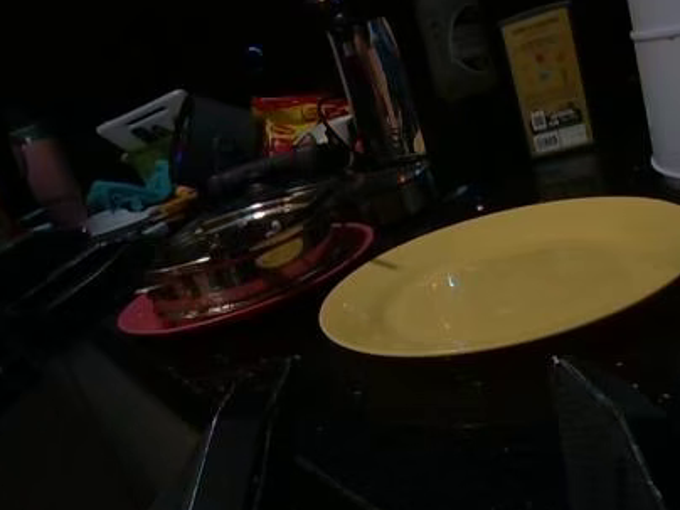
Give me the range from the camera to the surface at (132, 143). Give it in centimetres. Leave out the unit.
117.8
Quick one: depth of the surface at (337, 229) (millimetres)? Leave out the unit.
561
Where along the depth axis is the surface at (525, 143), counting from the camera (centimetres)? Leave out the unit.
70.1
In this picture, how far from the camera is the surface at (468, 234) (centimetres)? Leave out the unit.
47.4
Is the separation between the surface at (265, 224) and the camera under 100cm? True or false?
true
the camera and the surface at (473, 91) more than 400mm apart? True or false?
true
